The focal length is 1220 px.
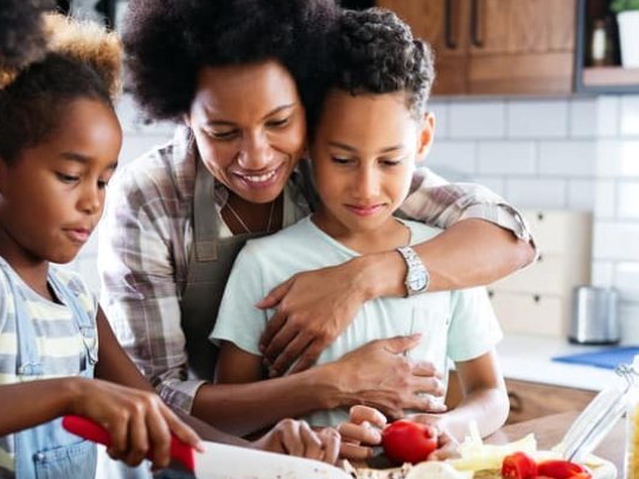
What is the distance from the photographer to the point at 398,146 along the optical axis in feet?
6.23

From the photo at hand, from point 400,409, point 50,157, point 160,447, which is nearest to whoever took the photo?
point 160,447

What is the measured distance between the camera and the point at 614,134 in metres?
3.58

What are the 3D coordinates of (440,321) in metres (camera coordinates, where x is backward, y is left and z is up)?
(-2.04, -0.20, -0.14)

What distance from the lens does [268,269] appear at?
1998mm

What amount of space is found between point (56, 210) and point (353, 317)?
1.87ft

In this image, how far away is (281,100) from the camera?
183 cm

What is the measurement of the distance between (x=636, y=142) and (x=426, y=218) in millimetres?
1540

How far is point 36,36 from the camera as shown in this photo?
56.0 inches

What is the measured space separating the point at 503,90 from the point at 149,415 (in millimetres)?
2584

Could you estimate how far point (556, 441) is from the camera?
1846mm

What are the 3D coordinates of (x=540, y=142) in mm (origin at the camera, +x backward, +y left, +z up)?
(-3856, -693, 303)

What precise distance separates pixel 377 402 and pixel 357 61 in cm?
53

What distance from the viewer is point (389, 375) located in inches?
73.3

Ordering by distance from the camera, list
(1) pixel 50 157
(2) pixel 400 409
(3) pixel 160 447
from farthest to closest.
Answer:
1. (2) pixel 400 409
2. (1) pixel 50 157
3. (3) pixel 160 447

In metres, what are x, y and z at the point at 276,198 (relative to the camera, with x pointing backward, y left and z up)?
(-2.10, 0.07, 0.07)

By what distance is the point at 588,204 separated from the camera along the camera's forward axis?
3.76m

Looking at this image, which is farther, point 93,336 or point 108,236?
point 108,236

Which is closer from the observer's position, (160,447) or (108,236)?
(160,447)

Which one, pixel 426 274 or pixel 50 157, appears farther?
pixel 426 274

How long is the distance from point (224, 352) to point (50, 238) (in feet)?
1.60

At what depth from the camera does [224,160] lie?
73.5 inches

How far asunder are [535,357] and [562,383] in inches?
13.3
